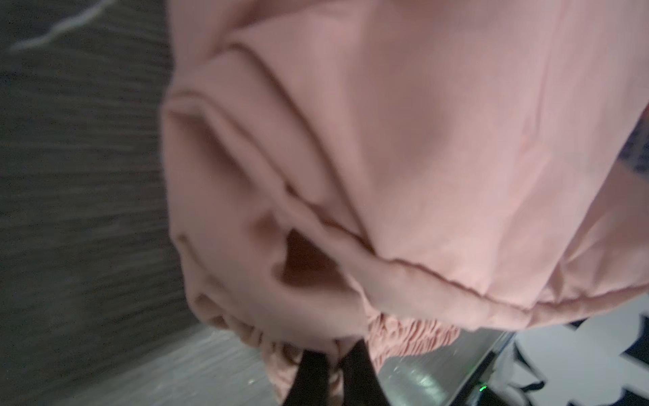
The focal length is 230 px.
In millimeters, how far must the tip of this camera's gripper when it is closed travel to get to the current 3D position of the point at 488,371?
506

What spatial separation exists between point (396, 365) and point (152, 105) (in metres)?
0.242

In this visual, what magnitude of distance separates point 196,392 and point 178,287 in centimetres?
4.8

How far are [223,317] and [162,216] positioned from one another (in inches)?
1.58

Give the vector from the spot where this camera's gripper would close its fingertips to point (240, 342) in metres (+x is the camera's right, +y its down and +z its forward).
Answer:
(-0.039, 0.009, 0.005)

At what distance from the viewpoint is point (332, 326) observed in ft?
0.245

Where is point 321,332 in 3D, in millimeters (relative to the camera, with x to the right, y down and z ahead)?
(-3, 42, 74)

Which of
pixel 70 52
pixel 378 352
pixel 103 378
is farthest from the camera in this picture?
pixel 378 352

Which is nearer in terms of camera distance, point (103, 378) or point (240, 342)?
point (103, 378)

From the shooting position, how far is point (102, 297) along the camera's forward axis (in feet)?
0.219

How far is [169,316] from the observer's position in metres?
0.080

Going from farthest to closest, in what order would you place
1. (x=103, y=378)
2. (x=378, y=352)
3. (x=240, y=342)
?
(x=378, y=352) > (x=240, y=342) > (x=103, y=378)

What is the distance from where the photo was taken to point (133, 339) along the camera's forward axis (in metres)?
0.075

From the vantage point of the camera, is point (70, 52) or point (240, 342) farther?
point (240, 342)

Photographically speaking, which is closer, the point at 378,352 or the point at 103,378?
the point at 103,378

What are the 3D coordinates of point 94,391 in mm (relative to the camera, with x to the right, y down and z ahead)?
(-74, 58, 71)

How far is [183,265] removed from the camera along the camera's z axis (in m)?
0.077

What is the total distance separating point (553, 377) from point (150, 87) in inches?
35.64

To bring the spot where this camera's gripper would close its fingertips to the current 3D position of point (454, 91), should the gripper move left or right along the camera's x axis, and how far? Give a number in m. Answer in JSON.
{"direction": "right", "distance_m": 0.032}

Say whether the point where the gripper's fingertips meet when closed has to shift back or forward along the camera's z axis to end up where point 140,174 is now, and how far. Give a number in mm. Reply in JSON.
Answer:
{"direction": "back", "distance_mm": 29}

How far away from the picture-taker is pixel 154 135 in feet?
0.212

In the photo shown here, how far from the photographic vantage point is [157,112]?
6.4 centimetres

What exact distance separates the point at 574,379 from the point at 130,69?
35.32 inches

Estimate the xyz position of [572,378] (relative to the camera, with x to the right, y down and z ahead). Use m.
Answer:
(0.571, 0.405, 0.535)

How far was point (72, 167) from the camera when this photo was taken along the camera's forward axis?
57 millimetres

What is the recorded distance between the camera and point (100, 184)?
0.061 meters
